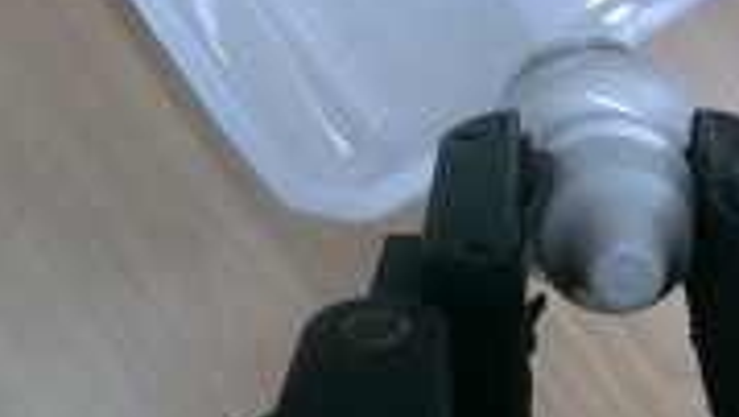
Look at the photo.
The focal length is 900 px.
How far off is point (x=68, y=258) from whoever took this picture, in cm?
35

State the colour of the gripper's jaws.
The gripper's jaws are black.

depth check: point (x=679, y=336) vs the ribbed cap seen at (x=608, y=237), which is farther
point (x=679, y=336)

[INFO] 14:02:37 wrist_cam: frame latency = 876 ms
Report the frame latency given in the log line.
876 ms

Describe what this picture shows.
A black gripper holds a small pale grey bottle with a ribbed, tapered cap next to a translucent plastic tray on a wood-grain surface.

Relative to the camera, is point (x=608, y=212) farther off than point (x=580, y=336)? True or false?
False

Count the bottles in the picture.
One bottle

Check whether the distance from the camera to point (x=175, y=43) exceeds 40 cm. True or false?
False

